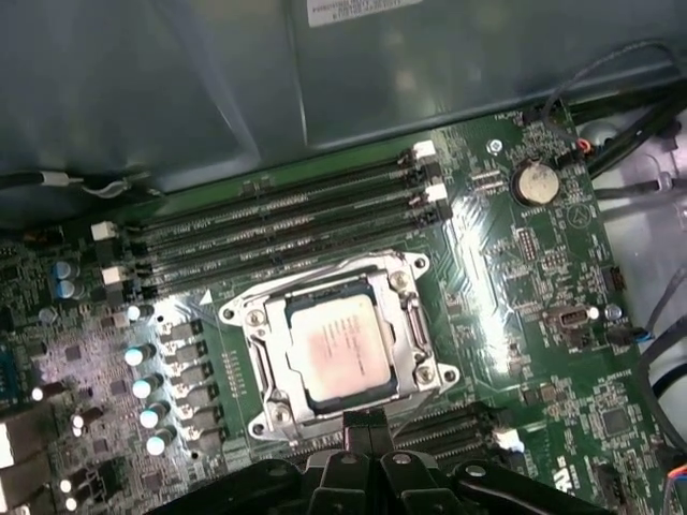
Say which is nearer to the lens: the spot at pixel 667,494 or the spot at pixel 236,103.
The spot at pixel 236,103.
what depth is the spot at pixel 201,363 at
Approx. 19.7 centimetres.
I want to know how far the spot at pixel 667,494 is from the spot at pixel 329,317.
Approx. 18.8 centimetres.
Report the point-to-point distance between the spot at pixel 48,370 and the spot at pixel 137,325.
Approx. 4.6 centimetres.
distance from camera to the spot at pixel 48,370?
Approx. 19.7 centimetres.
Does the gap between the lens and the spot at pixel 137,325 exceed 9 centimetres? Reply YES or NO.
YES.
Depth reading at the spot at pixel 329,317?
Approx. 19.5 centimetres.
